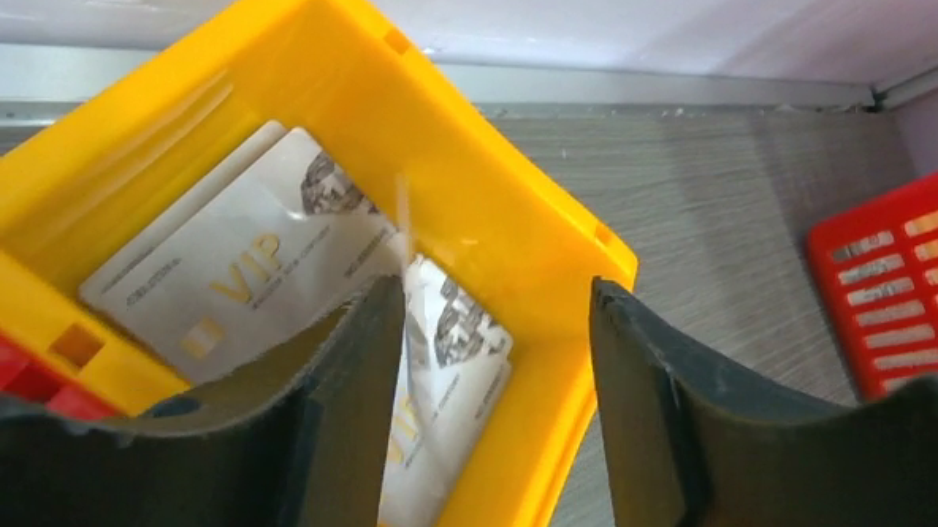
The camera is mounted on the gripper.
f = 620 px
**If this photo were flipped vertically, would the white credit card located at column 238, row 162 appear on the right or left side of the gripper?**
Left.

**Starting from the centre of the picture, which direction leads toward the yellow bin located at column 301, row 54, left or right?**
Left.

